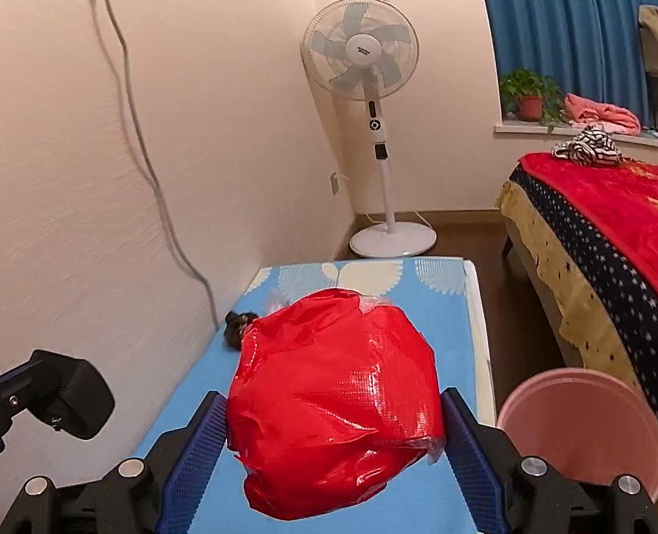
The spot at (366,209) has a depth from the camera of 183 centimeters.
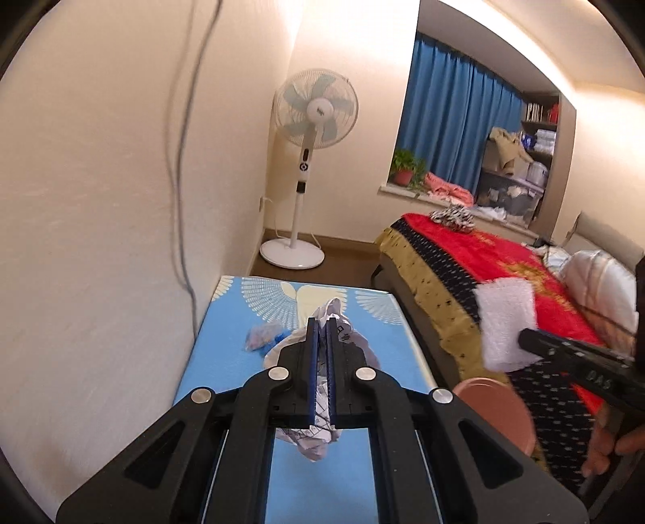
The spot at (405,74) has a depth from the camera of 125 centimeters.
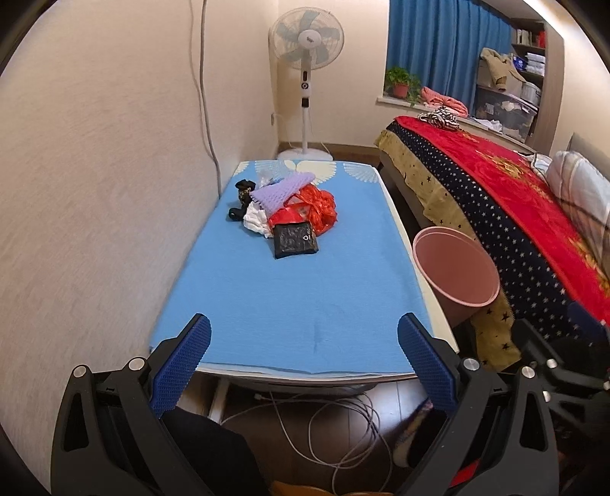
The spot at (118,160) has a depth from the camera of 21 centimeters.
